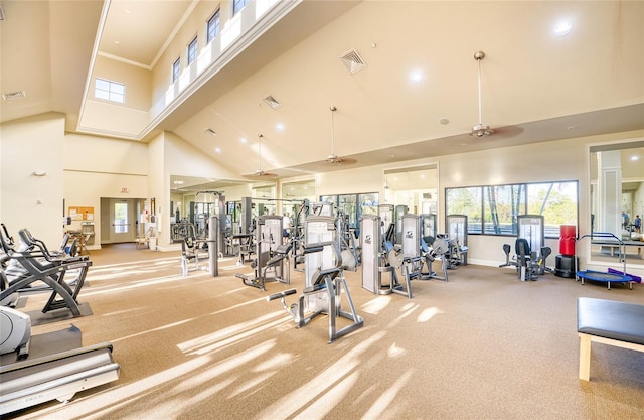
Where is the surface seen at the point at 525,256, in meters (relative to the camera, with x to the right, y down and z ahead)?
(4.44, 1.01, 6.16)

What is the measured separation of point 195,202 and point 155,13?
7757 mm

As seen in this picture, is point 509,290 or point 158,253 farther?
point 158,253

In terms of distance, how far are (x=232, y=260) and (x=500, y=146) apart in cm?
823

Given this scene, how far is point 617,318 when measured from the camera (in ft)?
8.29

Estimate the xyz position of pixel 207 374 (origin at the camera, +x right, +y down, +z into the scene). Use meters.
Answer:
(-1.04, 1.49, 2.56)

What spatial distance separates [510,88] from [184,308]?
6621mm

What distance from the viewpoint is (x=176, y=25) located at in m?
10.3

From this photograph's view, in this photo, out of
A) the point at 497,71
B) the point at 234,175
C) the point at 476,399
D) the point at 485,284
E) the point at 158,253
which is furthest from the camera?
the point at 234,175

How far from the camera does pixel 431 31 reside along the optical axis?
459 centimetres

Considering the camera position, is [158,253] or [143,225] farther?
[143,225]

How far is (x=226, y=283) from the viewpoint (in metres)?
5.85

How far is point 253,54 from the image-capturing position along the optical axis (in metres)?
5.86

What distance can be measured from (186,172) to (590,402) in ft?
40.0

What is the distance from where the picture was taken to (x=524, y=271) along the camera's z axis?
6051 mm

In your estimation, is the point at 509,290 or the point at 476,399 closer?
the point at 476,399

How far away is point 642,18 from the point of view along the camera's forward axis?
362 centimetres

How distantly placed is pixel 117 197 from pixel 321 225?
11.4m

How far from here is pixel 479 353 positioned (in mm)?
2916

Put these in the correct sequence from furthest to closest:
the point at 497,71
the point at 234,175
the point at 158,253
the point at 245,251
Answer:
the point at 234,175, the point at 158,253, the point at 245,251, the point at 497,71

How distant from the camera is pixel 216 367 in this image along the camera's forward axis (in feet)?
8.78

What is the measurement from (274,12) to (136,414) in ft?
18.3

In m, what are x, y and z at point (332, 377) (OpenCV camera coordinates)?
(0.09, 1.47, 2.48)
